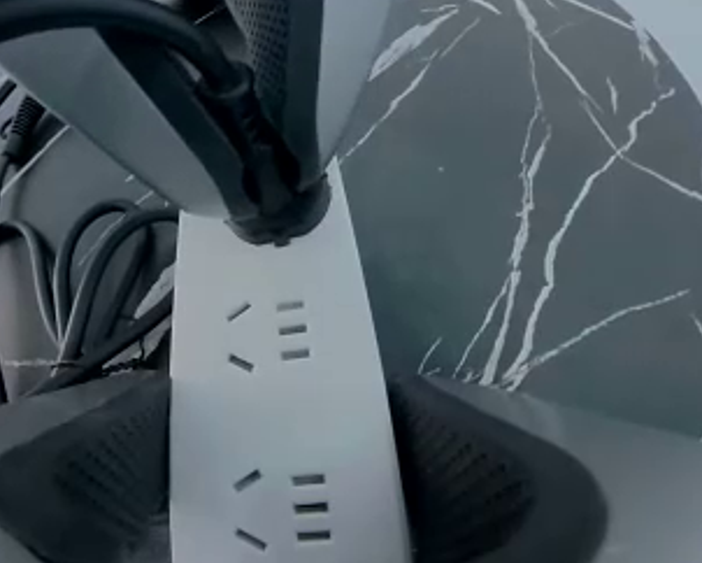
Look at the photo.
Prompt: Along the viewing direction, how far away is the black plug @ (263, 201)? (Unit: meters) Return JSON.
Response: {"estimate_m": 0.083}

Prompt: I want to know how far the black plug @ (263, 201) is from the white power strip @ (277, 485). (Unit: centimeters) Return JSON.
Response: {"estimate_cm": 6.8}

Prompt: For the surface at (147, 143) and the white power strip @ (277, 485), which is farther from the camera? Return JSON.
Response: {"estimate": "white power strip @ (277, 485)"}

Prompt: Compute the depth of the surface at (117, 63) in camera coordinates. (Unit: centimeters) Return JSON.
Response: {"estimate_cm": 4.2}

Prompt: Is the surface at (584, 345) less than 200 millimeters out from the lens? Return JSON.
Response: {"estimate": true}

